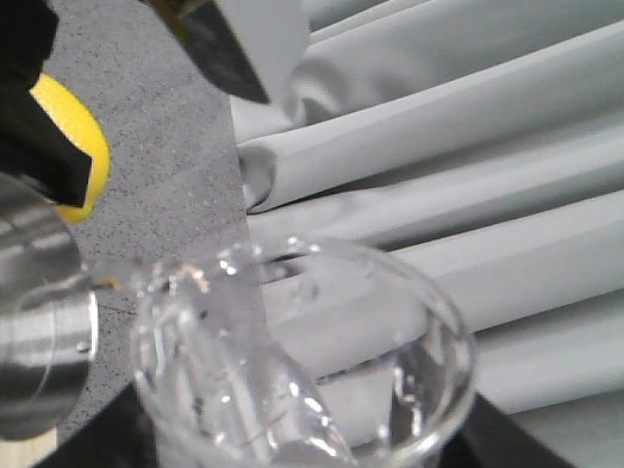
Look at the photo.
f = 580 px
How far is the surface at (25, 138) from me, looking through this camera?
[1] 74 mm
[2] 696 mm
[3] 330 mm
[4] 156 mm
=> [4] 156 mm
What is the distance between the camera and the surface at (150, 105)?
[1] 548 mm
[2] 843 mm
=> [1] 548 mm
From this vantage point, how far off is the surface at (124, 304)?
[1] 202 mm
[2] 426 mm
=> [2] 426 mm
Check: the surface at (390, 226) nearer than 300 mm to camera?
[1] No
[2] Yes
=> [1] No
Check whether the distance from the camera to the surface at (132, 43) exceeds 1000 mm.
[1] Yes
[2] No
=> [2] No
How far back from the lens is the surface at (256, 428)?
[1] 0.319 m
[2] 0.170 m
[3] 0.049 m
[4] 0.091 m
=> [4] 0.091 m
